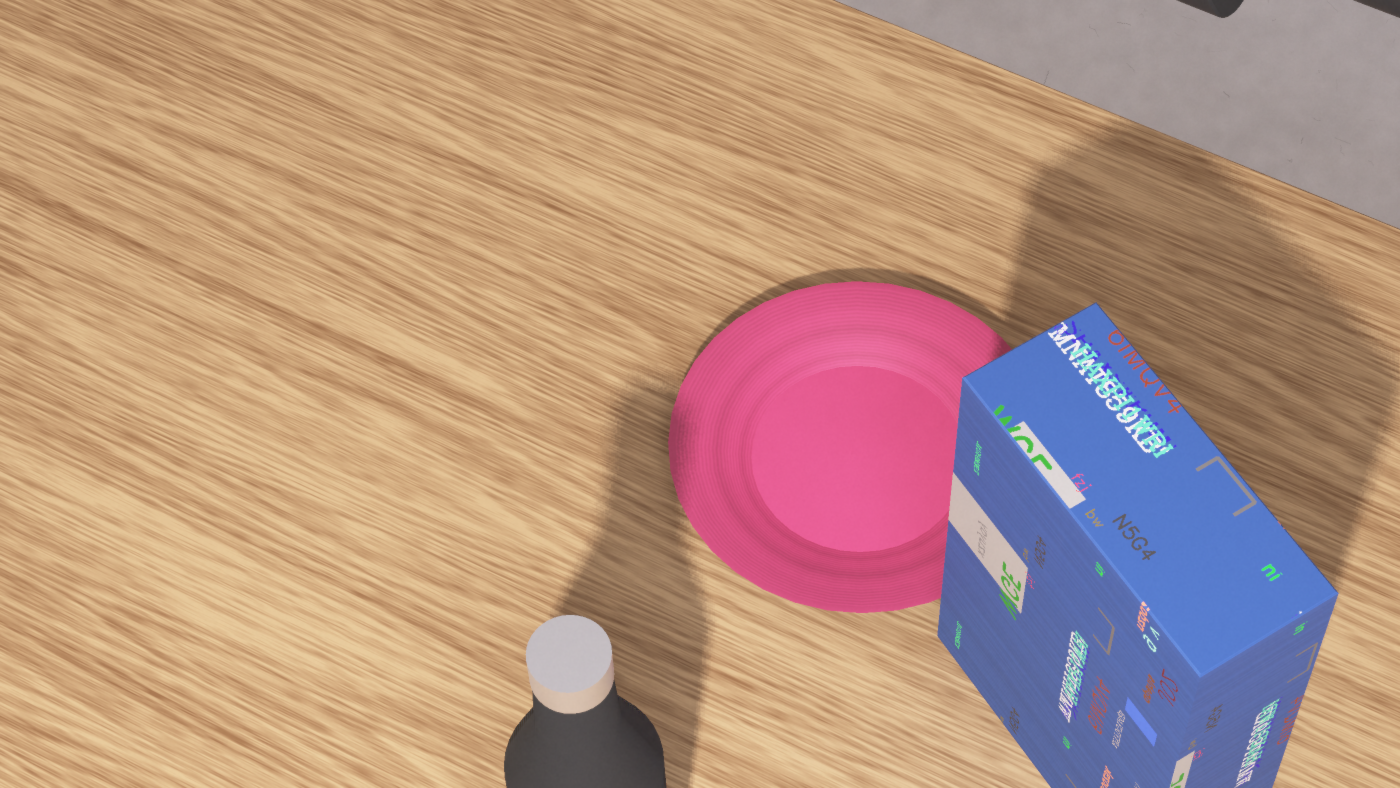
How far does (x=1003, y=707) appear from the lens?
1281 mm

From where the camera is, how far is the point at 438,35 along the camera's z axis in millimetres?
1489

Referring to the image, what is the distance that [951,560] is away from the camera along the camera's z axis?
1.247 m

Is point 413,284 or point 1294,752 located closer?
point 1294,752

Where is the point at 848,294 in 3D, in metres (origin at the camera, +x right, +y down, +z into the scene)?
(0.068, -0.045, 1.387)

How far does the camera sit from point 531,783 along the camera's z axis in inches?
43.95

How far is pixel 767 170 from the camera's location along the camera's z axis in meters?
1.443

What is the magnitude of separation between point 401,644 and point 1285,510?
1.286 feet

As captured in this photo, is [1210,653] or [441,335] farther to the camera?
[441,335]

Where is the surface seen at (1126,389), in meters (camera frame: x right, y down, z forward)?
(0.157, -0.002, 1.125)

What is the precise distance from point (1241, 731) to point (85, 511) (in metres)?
0.527

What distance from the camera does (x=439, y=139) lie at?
145.7 centimetres

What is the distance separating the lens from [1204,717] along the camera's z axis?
1.104 meters

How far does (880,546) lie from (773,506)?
51 mm

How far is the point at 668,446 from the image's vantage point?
4.419 feet

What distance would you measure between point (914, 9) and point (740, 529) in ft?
3.351

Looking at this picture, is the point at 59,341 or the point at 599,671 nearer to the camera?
the point at 599,671
